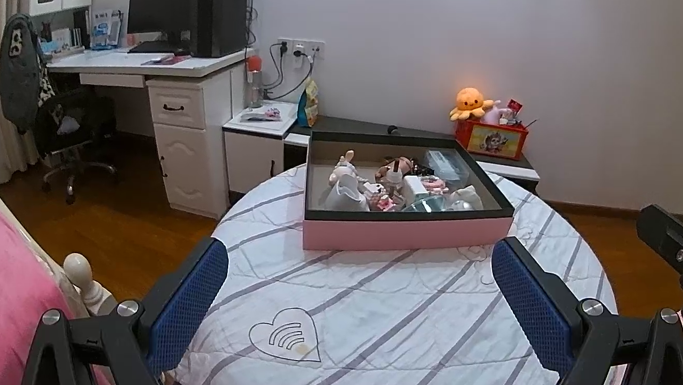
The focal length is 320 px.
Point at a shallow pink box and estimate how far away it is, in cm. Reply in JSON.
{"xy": [328, 230], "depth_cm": 36.7}
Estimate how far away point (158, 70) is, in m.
1.12
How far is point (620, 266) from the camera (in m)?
1.28
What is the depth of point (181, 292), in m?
0.07
